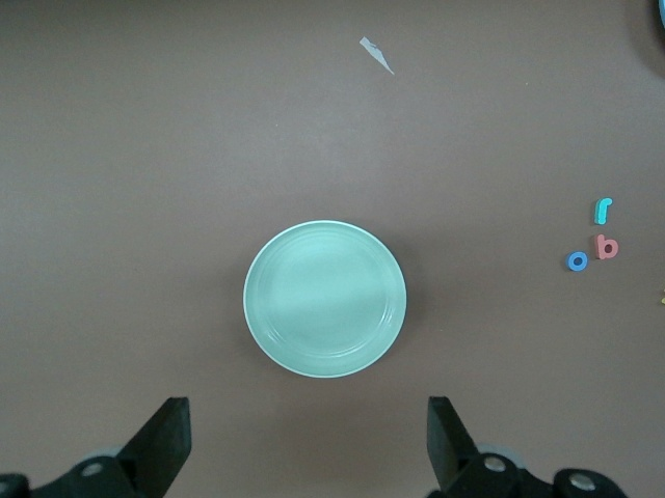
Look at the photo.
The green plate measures 198 mm across.
